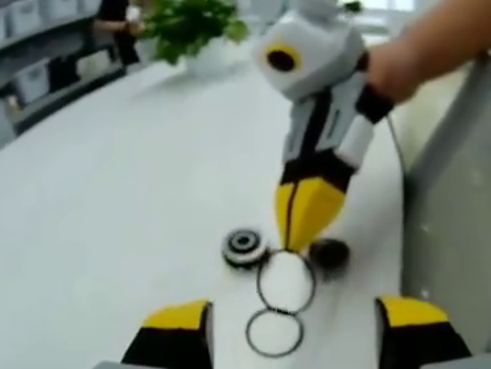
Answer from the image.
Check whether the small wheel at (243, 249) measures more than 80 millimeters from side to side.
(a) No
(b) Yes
a
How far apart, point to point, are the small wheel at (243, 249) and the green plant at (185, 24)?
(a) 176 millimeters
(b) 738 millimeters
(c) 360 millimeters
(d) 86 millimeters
b
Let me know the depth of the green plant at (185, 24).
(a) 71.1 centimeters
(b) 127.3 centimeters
a
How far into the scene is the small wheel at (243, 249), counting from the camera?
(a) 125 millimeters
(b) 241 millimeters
b
